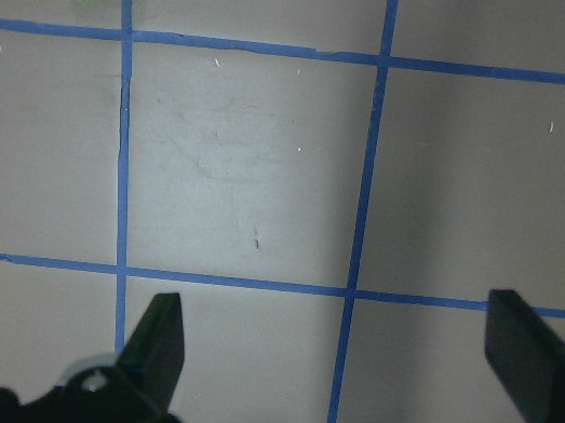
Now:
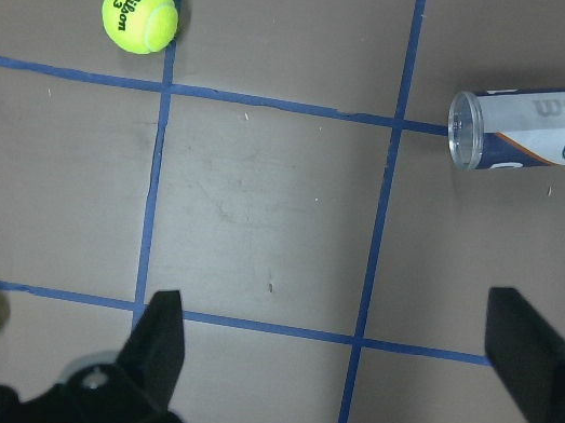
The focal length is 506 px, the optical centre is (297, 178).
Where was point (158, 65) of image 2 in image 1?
[114, 10]
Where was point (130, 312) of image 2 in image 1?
[113, 276]
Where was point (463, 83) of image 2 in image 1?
[454, 12]
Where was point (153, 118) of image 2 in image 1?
[116, 70]
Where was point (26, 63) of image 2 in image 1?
out of view
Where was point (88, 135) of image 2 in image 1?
[47, 93]
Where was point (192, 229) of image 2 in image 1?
[169, 187]
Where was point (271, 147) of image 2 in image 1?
[247, 95]
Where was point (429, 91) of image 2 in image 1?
[417, 22]
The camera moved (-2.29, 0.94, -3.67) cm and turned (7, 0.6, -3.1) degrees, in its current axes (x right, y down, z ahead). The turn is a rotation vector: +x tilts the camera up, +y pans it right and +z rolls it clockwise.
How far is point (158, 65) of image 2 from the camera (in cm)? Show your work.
In image 1: (114, 10)
Lens distortion: small
Without the rotation = (114, 10) rotated by (-7, -0.6, 3.1) degrees = (122, 66)
Disparity in x = 122 - 158 = -36 px
Pixels from centre = 122 - 297 = -175 px
Depth = (focal length × move right - pixels from centre × move ahead) / disparity = (506 × (-2.29) - (-175) × (-3.67)) / (-36) = (-1158.74 - 642.25) / (-36) = -1800.99 / (-36) = 50.0 cm
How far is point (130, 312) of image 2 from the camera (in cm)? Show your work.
In image 1: (113, 276)
Lens distortion: small
Without the rotation = (113, 276) rotated by (-7, -0.6, 3.1) degrees = (94, 332)
Disparity in x = 94 - 130 = -36 px
Pixels from centre = 94 - 297 = -203 px
Depth = (focal length × move right - pixels from centre × move ahead) / disparity = (506 × (-2.29) - (-203) × (-3.67)) / (-36) = (-1158.74 - 745.01) / (-36) = -1903.75 / (-36) = 52.9 cm
